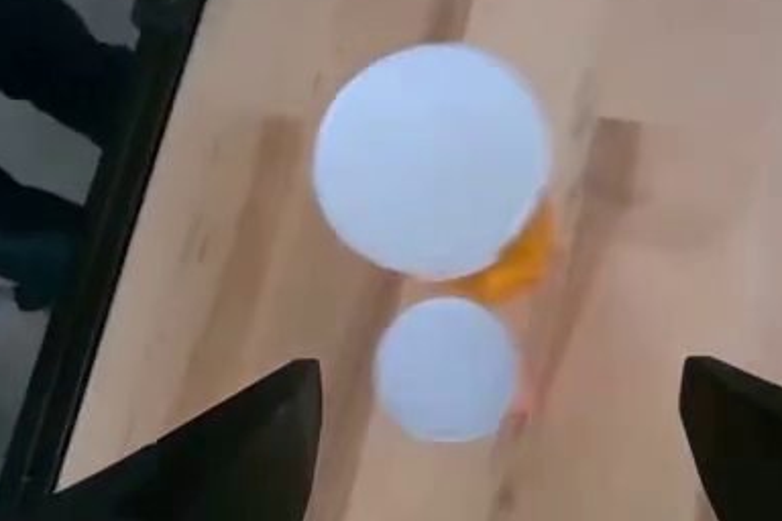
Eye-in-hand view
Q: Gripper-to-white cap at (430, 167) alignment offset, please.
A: 1.4cm to the left, then 3.2cm up
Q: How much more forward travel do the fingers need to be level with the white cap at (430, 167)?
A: 1.8cm
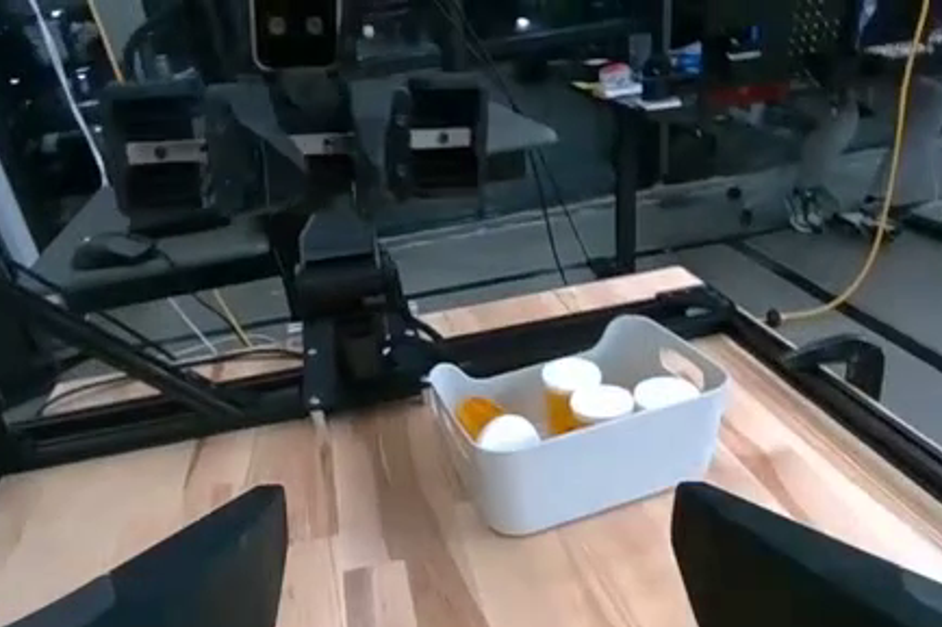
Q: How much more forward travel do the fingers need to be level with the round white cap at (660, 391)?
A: 37.2cm
